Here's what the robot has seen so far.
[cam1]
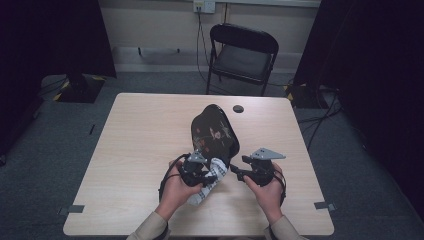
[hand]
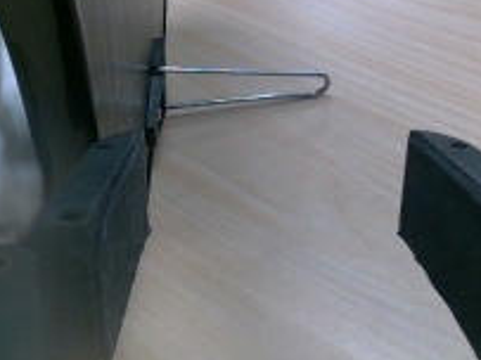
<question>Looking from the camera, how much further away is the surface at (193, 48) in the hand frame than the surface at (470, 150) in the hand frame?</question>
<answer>15.4cm</answer>
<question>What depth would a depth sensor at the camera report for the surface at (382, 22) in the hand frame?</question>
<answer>24.6cm</answer>
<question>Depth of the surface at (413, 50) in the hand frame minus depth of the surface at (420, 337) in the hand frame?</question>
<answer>7.1cm</answer>
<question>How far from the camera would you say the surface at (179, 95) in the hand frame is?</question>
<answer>23.0cm</answer>
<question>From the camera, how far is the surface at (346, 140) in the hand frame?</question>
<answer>20.8cm</answer>
